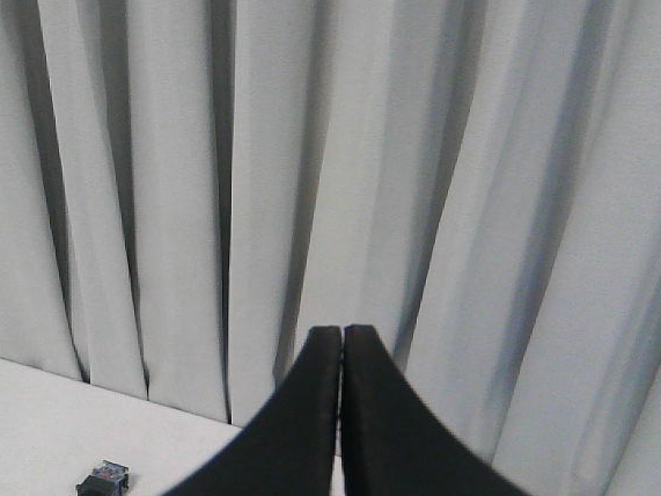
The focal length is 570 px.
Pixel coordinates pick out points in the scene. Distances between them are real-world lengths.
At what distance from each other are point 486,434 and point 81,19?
0.61 metres

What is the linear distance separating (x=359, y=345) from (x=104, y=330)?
70.9 centimetres

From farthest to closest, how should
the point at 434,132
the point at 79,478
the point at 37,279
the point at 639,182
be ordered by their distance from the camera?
the point at 37,279, the point at 79,478, the point at 434,132, the point at 639,182

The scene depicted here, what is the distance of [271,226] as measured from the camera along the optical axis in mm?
595

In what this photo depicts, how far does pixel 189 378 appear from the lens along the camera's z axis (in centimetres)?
74.0

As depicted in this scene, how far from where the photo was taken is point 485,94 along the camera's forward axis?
0.48m

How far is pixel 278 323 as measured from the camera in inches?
26.11

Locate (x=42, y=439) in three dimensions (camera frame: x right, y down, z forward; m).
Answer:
(-0.331, 0.219, 0.675)

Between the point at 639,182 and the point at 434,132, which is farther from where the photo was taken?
the point at 434,132

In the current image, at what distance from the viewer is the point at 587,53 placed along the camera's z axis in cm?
47.4

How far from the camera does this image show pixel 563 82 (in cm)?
47.8

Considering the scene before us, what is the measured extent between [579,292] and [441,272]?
4.95 inches

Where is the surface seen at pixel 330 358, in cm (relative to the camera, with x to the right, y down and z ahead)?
(0.0, 1.9, 9.7)

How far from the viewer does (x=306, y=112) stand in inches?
22.09

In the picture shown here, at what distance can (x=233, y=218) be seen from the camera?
0.59 meters

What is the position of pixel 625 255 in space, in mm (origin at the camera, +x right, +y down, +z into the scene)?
(259, 6, 500)

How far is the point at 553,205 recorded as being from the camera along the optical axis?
53.5cm

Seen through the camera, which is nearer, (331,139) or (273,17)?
(273,17)

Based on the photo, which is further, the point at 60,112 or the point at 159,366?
the point at 159,366

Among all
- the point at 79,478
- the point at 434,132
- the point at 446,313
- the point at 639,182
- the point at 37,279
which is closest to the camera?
the point at 639,182

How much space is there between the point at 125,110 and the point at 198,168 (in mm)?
110

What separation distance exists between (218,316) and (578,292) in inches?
15.61

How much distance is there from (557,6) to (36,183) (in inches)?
23.13
